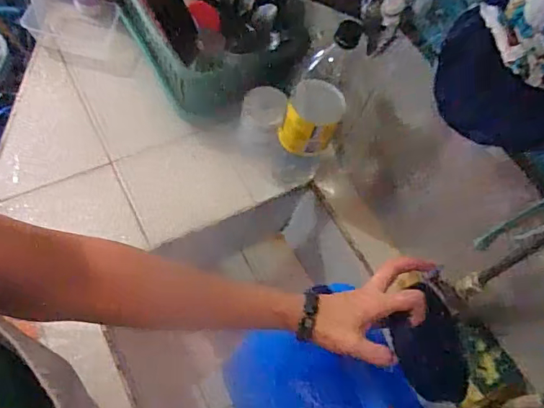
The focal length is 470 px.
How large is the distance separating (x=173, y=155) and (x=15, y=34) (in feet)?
3.595

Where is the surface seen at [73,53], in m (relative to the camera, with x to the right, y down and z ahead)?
(-0.381, -0.288, 0.866)

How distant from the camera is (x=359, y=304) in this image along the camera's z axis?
48.0 centimetres

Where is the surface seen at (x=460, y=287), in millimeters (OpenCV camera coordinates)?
(248, 114, 674)

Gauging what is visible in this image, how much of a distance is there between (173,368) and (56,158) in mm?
434

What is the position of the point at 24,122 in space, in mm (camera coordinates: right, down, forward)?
(-442, -146, 795)

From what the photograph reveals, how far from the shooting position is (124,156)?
804mm

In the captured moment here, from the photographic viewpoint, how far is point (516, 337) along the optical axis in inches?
26.39

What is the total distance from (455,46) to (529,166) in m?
0.148

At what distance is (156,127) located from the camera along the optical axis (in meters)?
0.824

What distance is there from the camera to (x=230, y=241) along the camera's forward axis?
100.2 centimetres

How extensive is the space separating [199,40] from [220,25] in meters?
0.042

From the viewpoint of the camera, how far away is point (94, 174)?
0.789 metres

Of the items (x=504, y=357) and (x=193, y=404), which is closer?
(x=504, y=357)

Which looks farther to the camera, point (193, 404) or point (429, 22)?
point (193, 404)

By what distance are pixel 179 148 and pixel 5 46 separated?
103.8 centimetres

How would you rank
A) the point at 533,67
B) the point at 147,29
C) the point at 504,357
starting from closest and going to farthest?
the point at 533,67 < the point at 504,357 < the point at 147,29

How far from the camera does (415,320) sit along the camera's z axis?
0.492 meters

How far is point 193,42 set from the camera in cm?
76.3

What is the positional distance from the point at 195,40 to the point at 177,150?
18.2 cm

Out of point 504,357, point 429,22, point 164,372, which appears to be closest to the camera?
point 429,22

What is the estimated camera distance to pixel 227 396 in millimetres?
832

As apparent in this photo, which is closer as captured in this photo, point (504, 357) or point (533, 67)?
point (533, 67)
